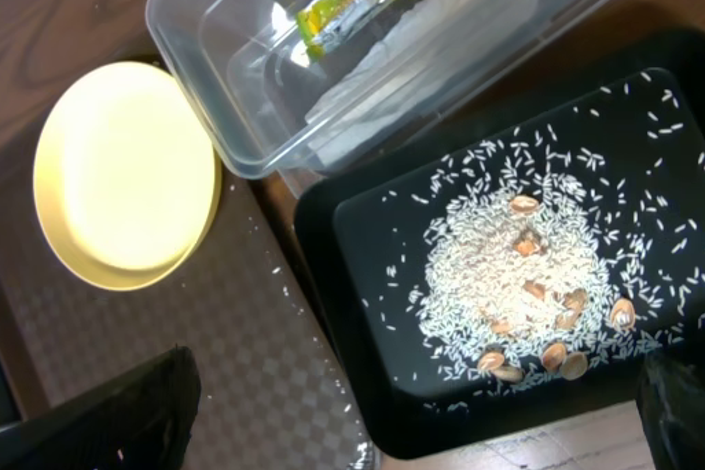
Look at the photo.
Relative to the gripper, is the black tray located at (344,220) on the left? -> Yes
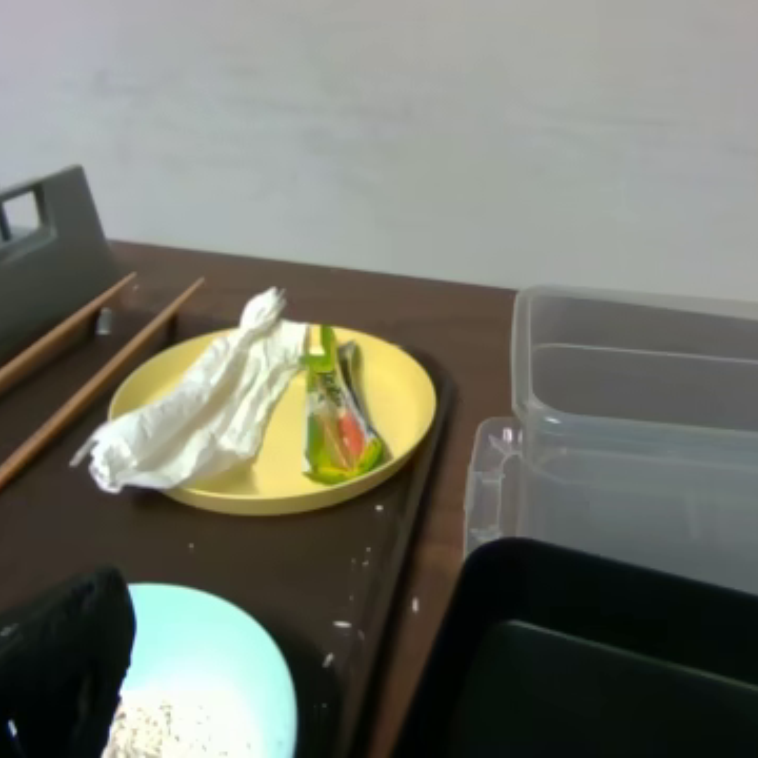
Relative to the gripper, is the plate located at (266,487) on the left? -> Yes
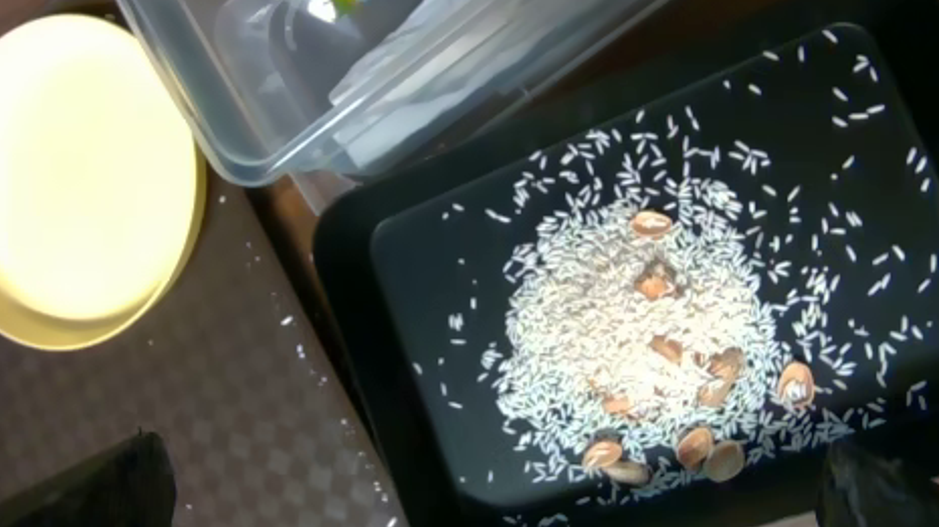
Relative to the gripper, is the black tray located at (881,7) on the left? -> No
